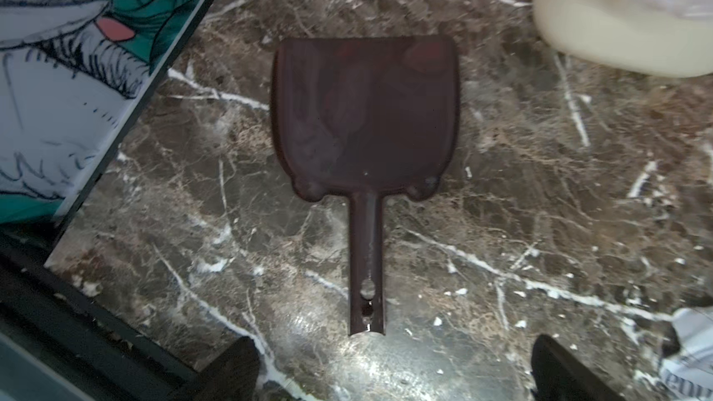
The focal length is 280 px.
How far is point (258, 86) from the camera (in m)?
0.262
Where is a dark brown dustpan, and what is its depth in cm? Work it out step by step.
Pixel: (401, 83)
Edges: (363, 38), (370, 330)
Apparent size = sqrt((370 - 363)^2 + (330 - 38)^2) = 292 px
True size ≈ 24.6 cm
Distance from the camera = focal length * true size / apparent size = 280 * 24.6 / 292 = 23.6 cm
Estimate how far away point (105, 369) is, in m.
0.234
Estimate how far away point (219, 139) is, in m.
0.257
